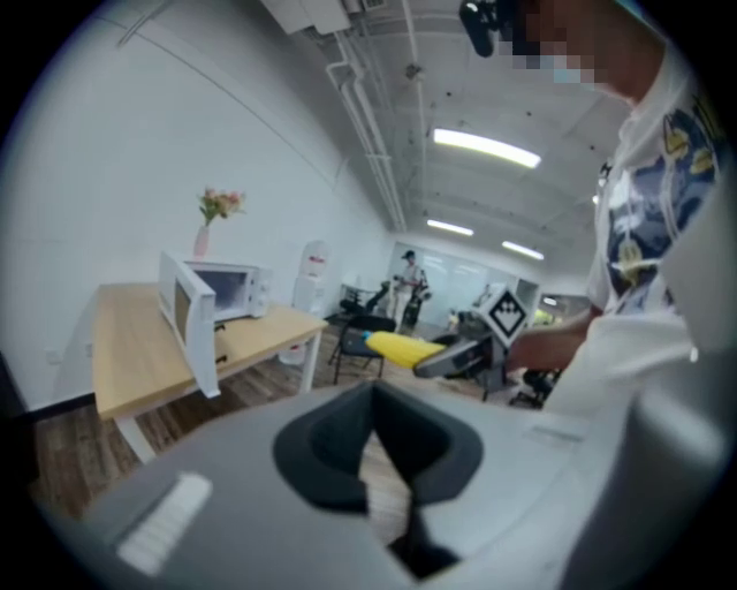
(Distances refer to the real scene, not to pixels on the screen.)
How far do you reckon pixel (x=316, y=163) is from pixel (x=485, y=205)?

Estimated: 4.41m.

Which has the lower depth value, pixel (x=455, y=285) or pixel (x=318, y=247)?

Pixel (x=318, y=247) is nearer.

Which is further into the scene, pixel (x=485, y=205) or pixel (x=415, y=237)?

Farther: pixel (x=415, y=237)

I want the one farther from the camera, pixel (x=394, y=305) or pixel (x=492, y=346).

Farther: pixel (x=394, y=305)

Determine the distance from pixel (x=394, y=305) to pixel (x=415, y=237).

Around 3.09m, point to point.

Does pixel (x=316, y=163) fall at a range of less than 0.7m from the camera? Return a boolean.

false

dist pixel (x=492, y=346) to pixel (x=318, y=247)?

Straight line: 2.15m.

